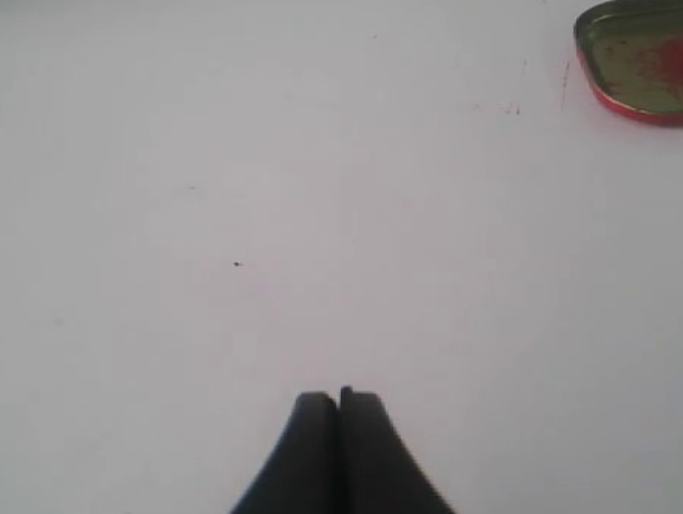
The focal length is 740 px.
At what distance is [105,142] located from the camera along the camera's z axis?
1.113 ft

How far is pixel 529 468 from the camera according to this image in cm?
21.8

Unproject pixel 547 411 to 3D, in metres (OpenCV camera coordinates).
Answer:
(0.063, 0.047, 0.230)

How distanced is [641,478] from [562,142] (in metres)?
0.15

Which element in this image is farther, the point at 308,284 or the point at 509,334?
the point at 308,284

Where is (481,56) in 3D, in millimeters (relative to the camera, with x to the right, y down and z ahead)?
(67, -96, 354)

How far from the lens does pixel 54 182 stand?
1.062 ft

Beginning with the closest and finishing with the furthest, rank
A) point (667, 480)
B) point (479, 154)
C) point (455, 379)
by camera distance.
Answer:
point (667, 480)
point (455, 379)
point (479, 154)

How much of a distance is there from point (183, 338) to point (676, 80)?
23.4 centimetres

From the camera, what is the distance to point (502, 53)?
354mm

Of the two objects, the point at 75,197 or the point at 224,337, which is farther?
the point at 75,197

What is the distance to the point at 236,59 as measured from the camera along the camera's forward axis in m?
0.37

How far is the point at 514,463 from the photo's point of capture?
22.0 centimetres

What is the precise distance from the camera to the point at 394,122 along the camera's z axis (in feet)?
1.08

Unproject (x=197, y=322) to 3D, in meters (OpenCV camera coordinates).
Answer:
(-0.052, 0.023, 0.265)

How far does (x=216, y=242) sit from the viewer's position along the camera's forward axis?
11.42 inches

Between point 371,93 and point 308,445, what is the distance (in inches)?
10.53

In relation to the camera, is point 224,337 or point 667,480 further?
point 224,337

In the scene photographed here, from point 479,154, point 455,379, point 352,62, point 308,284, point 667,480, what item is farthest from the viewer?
point 352,62

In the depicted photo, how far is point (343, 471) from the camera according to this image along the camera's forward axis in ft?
0.30

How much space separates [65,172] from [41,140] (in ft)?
0.10

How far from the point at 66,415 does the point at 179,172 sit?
0.390 feet

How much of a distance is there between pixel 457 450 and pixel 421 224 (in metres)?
0.09
